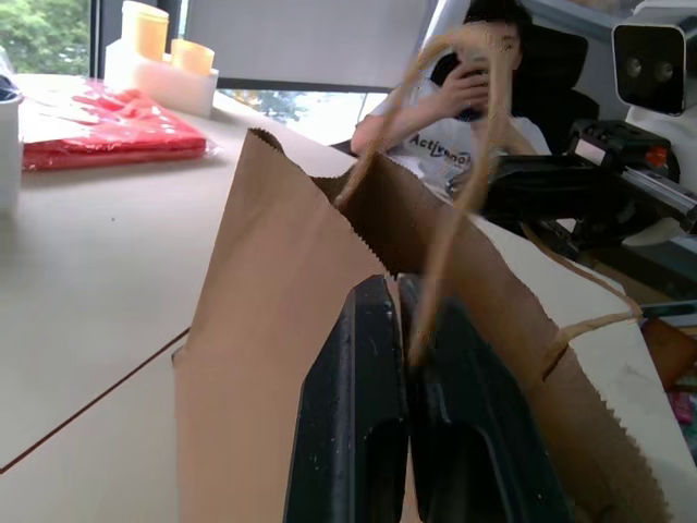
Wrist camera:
Need the closer of the person at x=467, y=98 and the spot at x=121, y=411 to the camera. the spot at x=121, y=411
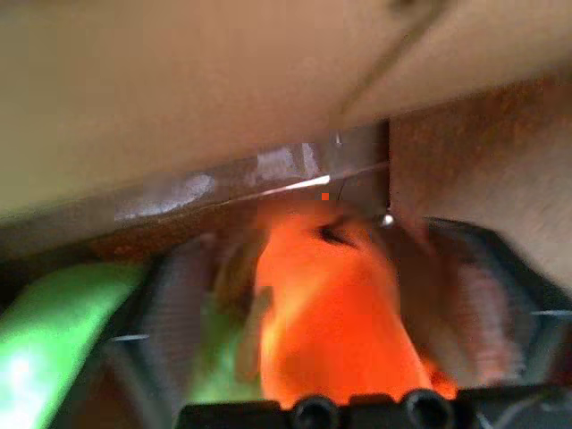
Need the closer of the spot at x=442, y=256 and the spot at x=527, y=345 to the camera. the spot at x=527, y=345
